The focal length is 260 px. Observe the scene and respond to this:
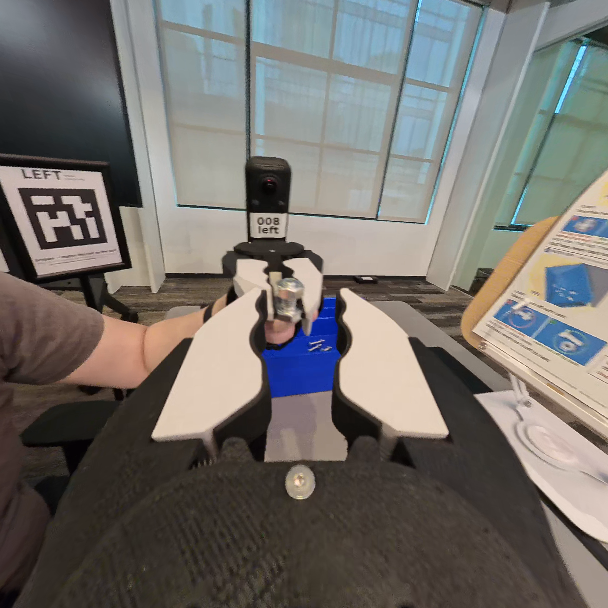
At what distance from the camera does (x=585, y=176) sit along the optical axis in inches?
141.46

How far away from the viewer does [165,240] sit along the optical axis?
8.646ft

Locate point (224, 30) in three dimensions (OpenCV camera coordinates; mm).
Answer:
(-671, -2298, 2141)

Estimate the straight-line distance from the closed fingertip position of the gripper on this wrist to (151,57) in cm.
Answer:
301.6

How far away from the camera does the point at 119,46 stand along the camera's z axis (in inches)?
72.78

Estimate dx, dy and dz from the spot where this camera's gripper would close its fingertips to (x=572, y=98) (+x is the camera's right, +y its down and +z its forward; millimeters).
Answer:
(3236, -2462, 2926)

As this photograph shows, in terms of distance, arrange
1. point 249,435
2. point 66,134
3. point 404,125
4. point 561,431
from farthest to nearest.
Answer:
point 404,125 → point 66,134 → point 561,431 → point 249,435

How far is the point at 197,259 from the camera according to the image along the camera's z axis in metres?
2.785

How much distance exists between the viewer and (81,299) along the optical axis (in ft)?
6.884

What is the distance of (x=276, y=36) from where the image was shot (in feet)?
7.329

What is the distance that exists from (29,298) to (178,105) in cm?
277.4

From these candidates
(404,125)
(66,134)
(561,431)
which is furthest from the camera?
(404,125)

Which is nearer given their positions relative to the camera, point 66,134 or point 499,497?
point 499,497

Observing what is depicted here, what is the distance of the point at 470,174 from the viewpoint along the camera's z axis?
9.519 ft

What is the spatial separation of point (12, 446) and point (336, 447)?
0.398 meters

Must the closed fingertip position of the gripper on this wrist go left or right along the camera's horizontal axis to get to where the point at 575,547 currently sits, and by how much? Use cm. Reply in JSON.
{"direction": "right", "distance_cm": 31.5}

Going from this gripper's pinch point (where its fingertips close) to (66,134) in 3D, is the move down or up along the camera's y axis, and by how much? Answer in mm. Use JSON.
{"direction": "up", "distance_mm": 681}

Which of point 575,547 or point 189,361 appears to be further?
point 575,547

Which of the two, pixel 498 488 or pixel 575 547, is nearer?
pixel 498 488

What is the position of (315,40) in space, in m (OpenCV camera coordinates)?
(0.102, -2.382, 2.307)

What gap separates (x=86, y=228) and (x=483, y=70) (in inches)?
151.89

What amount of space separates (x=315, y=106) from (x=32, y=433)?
10.072 ft

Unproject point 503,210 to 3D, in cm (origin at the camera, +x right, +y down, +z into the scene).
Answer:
(274.5, -129.3, 351.2)

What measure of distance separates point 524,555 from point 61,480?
2.169 ft

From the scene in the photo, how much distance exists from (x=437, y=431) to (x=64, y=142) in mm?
1566

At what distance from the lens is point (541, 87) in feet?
8.296

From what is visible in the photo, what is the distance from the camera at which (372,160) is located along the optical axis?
2.866 metres
